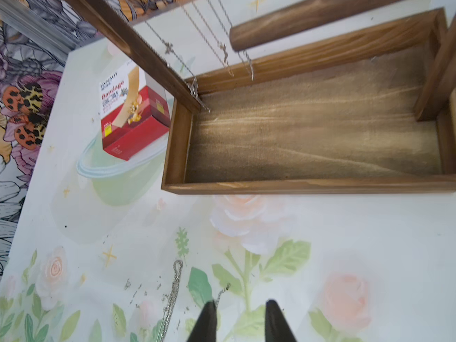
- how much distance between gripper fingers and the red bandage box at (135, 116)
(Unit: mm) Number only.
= 323
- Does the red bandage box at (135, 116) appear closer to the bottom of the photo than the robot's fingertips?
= no
